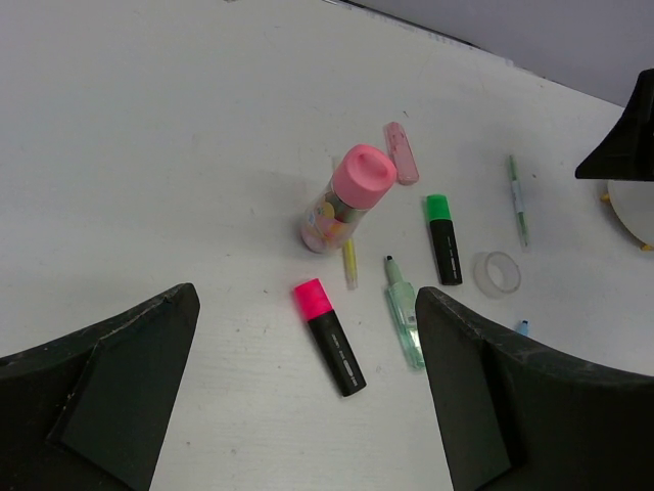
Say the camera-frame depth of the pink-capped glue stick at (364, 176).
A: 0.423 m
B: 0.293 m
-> B
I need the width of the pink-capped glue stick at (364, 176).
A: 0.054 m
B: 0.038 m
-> B
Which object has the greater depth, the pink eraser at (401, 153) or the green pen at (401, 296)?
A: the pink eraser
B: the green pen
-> A
